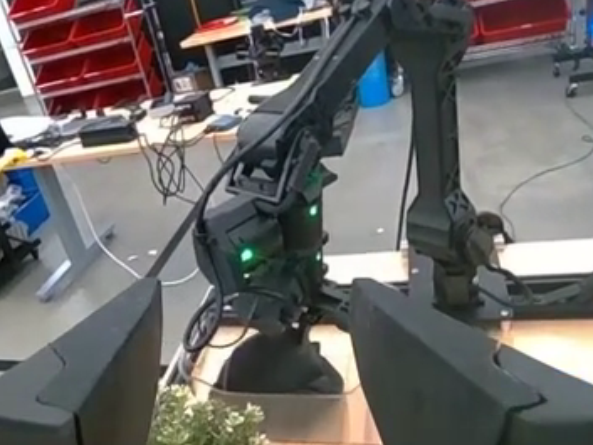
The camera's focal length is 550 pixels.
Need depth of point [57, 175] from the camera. 2.888 m
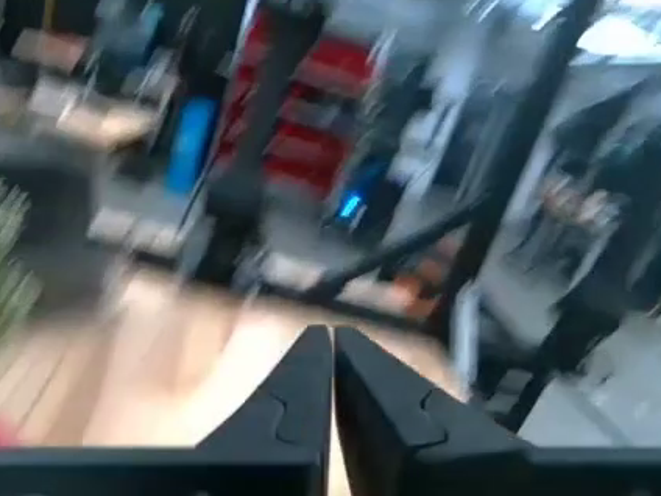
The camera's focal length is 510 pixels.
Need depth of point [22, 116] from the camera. 1.782 m
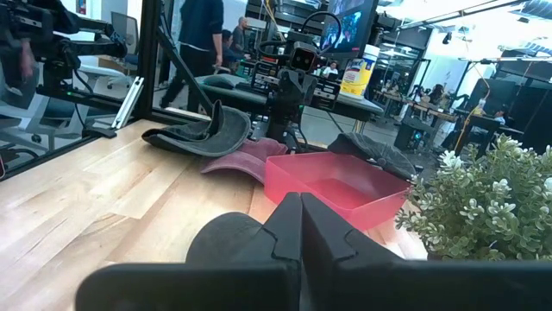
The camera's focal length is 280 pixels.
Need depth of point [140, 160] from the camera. 0.526 m
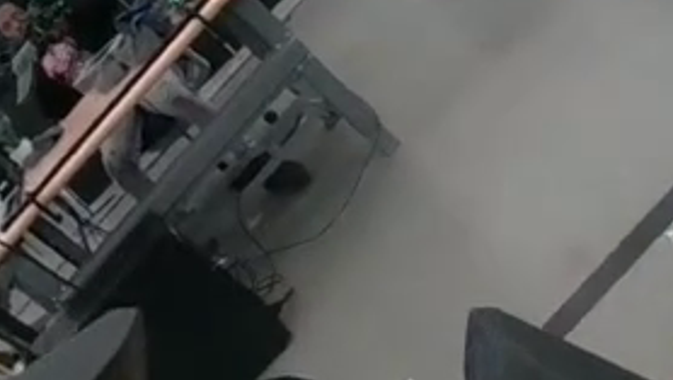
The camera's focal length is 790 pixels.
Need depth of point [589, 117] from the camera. 2.346 m
